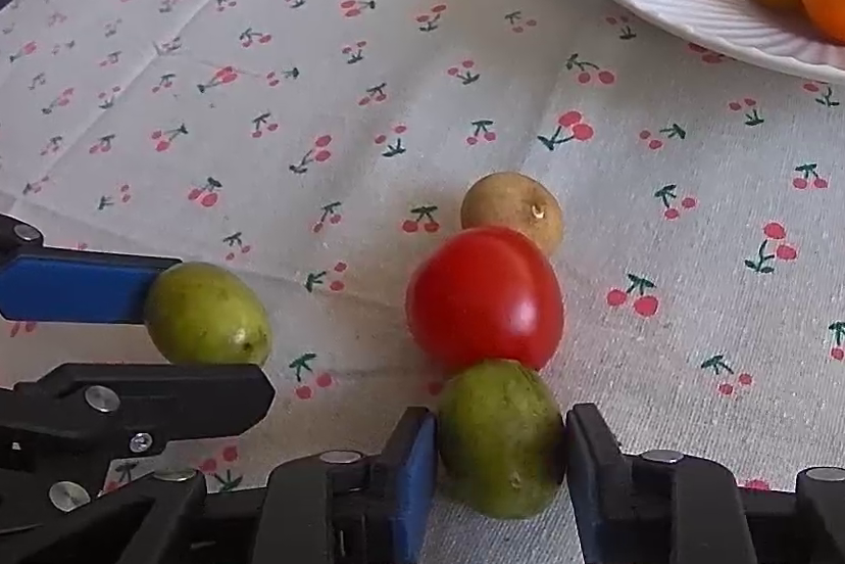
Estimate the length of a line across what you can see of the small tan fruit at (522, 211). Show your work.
Actual span ~ 2.8 cm
Edges: (465, 193), (563, 225)
Span in the image = sqrt((563 - 465)**2 + (225 - 193)**2) = 103 px
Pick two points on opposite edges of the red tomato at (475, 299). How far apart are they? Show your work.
Actual span ~ 3.7 cm
Edges: (405, 302), (562, 296)
Span in the image = sqrt((562 - 405)**2 + (302 - 296)**2) = 157 px
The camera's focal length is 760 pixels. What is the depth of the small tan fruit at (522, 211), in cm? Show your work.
Distance from the camera = focal length * actual span / span in the image = 760 * 2.8 / 103 = 20.7 cm
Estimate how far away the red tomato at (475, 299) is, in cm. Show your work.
Distance from the camera = focal length * actual span / span in the image = 760 * 3.7 / 157 = 17.9 cm
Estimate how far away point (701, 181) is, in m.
0.223
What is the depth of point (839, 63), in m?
0.211
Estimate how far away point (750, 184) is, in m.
0.219
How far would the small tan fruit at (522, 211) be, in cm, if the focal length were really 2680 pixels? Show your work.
Distance from the camera = focal length * actual span / span in the image = 2680 * 2.8 / 103 = 72.9 cm
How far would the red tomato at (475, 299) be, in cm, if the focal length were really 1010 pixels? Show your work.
Distance from the camera = focal length * actual span / span in the image = 1010 * 3.7 / 157 = 23.8 cm
